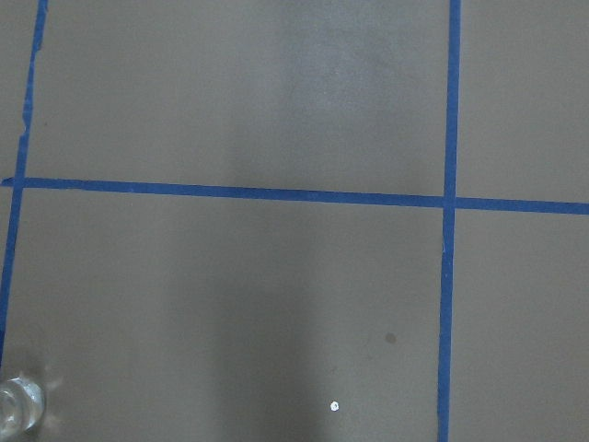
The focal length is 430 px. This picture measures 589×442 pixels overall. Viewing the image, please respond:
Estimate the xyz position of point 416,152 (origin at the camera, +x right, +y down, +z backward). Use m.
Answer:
(0.109, -0.060, -0.383)

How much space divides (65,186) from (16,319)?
0.131 metres

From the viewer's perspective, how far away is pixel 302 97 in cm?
39.5

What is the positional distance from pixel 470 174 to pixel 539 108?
86 millimetres

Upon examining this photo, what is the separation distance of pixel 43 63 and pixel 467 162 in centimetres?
41.5

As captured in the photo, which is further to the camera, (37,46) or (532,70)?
(37,46)

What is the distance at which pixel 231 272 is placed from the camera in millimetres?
385

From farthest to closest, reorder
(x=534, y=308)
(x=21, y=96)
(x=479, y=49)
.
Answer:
(x=21, y=96), (x=479, y=49), (x=534, y=308)

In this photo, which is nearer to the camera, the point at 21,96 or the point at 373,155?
the point at 373,155

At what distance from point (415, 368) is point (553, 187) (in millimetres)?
199

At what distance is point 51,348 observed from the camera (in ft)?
1.276

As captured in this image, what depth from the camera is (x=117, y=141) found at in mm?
403

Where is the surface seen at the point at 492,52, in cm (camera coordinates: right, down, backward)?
(17.9, -15.2, -38.7)

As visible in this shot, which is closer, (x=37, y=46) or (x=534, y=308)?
(x=534, y=308)

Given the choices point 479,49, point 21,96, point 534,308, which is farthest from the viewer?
point 21,96

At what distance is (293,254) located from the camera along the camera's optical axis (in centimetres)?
38.2

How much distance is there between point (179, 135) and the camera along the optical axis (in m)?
0.399

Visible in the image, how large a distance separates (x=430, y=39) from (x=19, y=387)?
1.580 feet

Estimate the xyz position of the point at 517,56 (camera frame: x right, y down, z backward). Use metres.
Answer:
(0.201, -0.148, -0.385)

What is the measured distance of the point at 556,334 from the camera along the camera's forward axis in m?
0.361

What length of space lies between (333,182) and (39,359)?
314 millimetres

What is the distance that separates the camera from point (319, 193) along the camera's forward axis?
15.19 inches

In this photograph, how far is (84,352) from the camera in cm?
38.7
